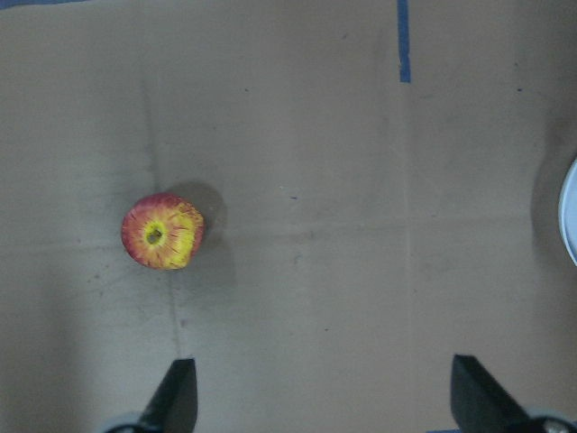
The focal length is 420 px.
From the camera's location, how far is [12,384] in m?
0.447

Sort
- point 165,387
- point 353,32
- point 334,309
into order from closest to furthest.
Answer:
1. point 165,387
2. point 353,32
3. point 334,309

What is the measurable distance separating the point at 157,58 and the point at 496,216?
0.362m

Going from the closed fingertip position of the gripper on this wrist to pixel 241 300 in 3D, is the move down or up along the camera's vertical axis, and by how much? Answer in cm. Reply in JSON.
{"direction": "down", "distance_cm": 2.7}

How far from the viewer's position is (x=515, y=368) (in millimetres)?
440

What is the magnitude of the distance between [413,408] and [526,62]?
1.199 ft

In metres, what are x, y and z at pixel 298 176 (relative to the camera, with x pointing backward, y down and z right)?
(-0.410, -0.041, 0.009)

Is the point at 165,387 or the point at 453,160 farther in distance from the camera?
the point at 453,160

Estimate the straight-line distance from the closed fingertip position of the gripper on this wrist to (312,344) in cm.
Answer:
28.7

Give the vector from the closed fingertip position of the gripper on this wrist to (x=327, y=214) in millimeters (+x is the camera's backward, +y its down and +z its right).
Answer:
(-255, -61, 26)

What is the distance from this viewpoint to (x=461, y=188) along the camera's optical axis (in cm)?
41.0

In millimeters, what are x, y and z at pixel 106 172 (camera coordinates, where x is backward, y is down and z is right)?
(-412, -44, -180)

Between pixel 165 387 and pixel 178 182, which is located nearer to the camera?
pixel 165 387

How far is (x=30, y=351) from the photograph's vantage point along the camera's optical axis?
441 mm

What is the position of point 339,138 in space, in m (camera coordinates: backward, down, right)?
(-0.404, -0.077, 0.048)

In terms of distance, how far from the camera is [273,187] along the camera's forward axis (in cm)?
41.2

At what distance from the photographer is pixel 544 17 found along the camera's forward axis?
0.384 meters

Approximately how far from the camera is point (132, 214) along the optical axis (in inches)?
14.05

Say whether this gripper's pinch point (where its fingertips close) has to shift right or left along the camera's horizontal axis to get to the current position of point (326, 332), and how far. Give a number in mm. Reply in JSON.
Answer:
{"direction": "right", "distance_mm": 26}

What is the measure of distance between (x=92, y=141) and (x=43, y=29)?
0.111 m

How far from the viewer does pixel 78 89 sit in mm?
399

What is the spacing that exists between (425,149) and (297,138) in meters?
0.125

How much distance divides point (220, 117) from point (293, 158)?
80mm

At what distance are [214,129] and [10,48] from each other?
0.206 metres

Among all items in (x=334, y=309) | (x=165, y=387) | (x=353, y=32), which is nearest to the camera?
(x=165, y=387)

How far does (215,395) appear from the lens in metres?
0.447

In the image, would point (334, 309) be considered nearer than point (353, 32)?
No
